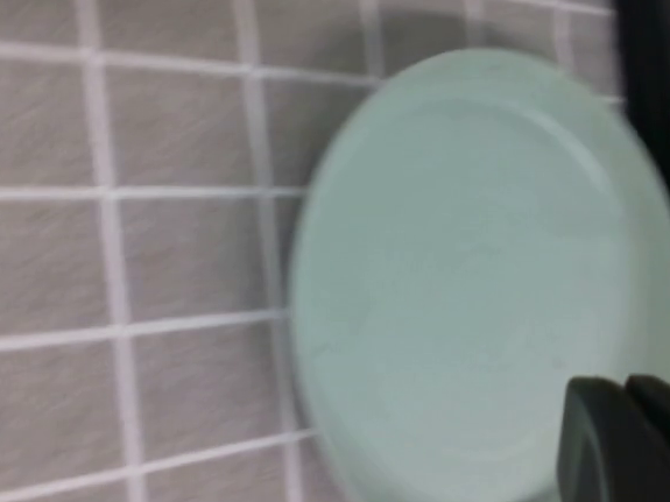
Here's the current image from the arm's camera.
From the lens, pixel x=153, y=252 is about 0.23 m away.
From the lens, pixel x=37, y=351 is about 0.21 m away.
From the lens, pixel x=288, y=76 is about 0.26 m away.
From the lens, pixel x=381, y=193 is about 0.27 m away.
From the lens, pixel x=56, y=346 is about 0.21 m away.
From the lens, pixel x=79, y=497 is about 0.21 m away.
